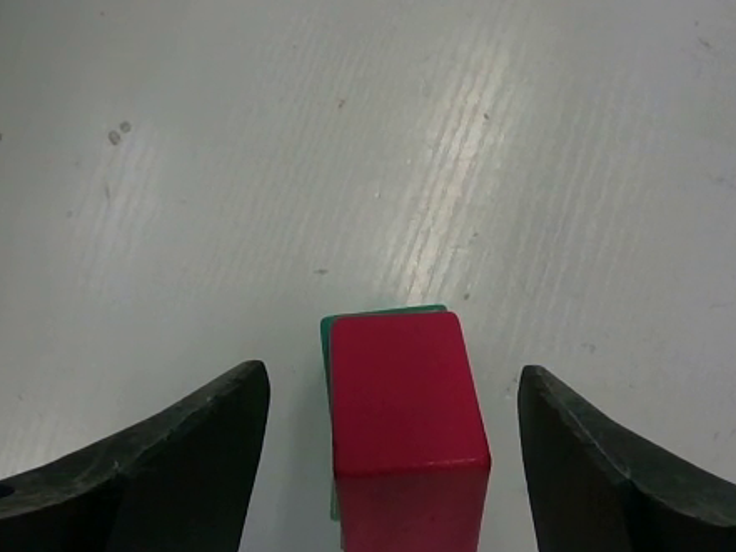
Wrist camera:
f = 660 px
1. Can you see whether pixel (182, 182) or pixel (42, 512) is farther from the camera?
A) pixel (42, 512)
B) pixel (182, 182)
B) pixel (182, 182)
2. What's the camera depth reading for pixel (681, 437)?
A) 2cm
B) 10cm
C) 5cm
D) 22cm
D) 22cm
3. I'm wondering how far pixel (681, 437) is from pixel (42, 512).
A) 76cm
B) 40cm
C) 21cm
C) 21cm
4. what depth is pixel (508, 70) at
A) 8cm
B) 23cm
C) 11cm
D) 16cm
B) 23cm
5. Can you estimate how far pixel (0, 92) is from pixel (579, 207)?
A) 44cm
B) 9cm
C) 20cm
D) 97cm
C) 20cm
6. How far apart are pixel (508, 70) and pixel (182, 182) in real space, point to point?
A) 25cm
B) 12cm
B) 12cm
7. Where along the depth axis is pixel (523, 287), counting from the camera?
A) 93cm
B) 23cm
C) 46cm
B) 23cm
